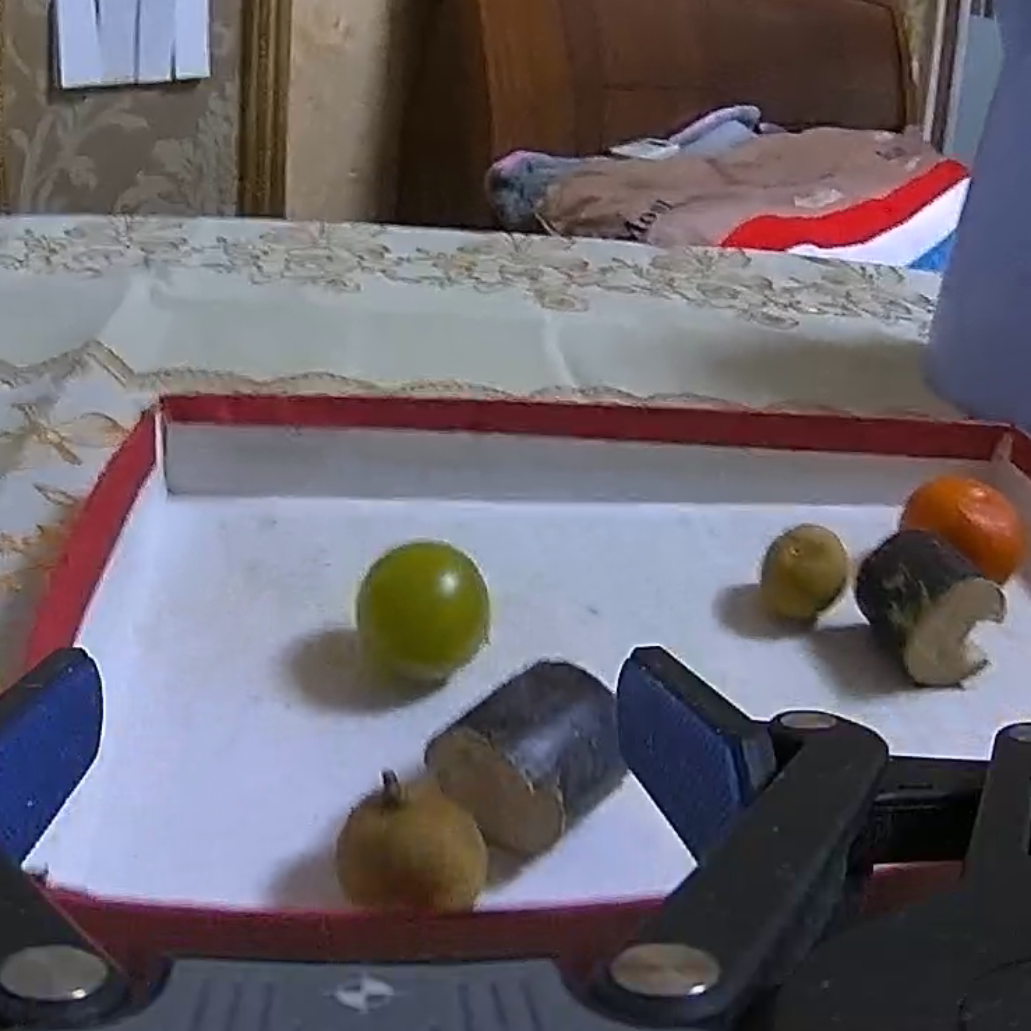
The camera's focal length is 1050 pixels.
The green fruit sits 24.1 centimetres from the camera.
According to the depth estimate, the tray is 26.6 centimetres from the camera.
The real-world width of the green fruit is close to 3.3 centimetres.
